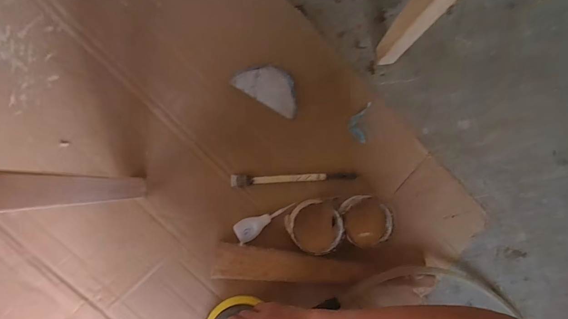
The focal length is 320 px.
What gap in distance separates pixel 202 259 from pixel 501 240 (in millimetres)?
535

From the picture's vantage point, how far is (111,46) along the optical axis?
51.3 centimetres

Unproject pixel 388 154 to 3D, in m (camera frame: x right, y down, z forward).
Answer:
(0.183, -0.008, 0.557)

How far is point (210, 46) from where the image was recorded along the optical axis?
21.52 inches

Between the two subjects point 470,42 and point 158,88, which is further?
point 470,42

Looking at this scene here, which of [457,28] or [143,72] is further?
[457,28]

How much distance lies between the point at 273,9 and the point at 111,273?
499mm

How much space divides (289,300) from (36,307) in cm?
37.2

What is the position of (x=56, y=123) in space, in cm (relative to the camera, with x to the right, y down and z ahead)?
(-34.0, -5.3, 49.8)

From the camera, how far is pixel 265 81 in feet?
1.767

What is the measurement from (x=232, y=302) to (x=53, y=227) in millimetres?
288

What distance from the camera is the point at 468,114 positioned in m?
0.579

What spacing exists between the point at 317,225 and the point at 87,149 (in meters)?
0.371

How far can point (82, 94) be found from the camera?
0.503 m

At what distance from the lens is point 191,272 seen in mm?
509

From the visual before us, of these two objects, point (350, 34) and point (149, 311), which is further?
point (350, 34)

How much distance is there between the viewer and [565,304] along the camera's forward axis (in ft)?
1.905

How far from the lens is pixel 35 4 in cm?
51.0

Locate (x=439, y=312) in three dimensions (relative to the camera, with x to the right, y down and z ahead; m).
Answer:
(0.160, 0.157, 0.316)

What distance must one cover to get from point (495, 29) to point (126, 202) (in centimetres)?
70.4

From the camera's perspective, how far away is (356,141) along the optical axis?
55.2cm
